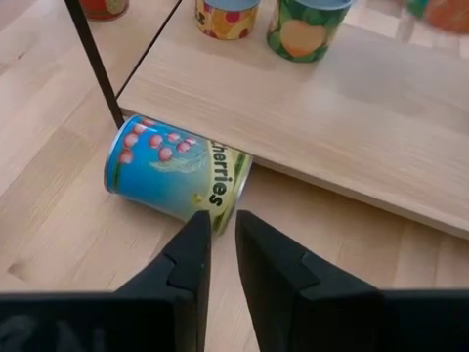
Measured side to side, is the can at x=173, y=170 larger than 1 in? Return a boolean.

True

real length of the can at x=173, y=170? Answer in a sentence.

The actual length of the can at x=173, y=170 is close to 3.8 in.

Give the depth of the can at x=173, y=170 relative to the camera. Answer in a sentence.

The camera sees the can at x=173, y=170 at a depth of 8.8 in.

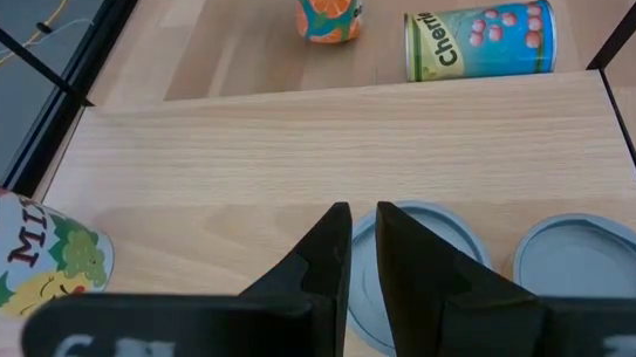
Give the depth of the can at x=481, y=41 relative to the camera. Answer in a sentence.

The camera sees the can at x=481, y=41 at a depth of 10.2 in.

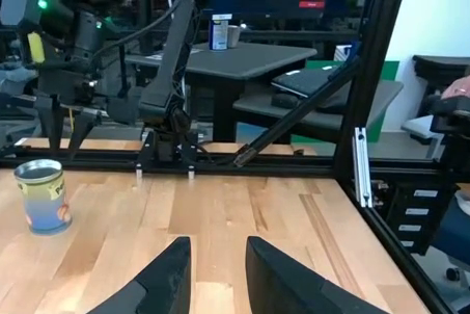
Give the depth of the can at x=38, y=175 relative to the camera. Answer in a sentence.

The camera sees the can at x=38, y=175 at a depth of 19.4 in.

